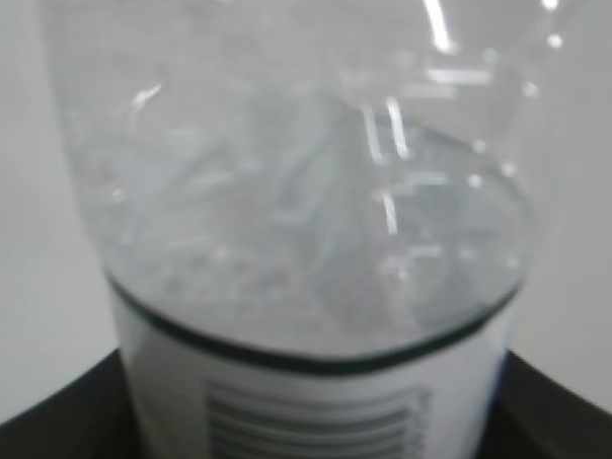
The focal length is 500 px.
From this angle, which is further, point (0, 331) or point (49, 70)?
point (49, 70)

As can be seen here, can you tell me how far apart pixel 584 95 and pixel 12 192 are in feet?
1.524

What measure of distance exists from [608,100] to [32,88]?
1.592ft

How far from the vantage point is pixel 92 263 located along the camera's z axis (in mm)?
460

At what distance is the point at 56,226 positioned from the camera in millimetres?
426

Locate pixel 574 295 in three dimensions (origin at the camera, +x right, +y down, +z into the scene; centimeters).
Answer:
(19.4, 4.7, 36.3)

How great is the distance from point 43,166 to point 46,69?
3.96 inches

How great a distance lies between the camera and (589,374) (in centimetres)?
34.4

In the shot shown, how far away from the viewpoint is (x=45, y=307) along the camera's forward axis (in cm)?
39.7

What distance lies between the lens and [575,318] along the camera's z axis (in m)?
0.358

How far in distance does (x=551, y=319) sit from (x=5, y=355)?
0.387 meters

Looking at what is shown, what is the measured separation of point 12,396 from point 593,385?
1.302 ft

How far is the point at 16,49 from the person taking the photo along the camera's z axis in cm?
42.7

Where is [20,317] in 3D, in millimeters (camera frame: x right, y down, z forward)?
(-210, 65, 373)

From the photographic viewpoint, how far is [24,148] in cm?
41.0

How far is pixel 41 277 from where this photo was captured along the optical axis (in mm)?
399

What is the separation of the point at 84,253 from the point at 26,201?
7.2 centimetres

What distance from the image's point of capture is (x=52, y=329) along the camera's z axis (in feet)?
1.311

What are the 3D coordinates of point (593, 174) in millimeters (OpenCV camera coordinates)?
(224, -43, 388)

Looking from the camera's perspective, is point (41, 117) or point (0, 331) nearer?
point (0, 331)

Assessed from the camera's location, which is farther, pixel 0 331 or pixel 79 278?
pixel 79 278
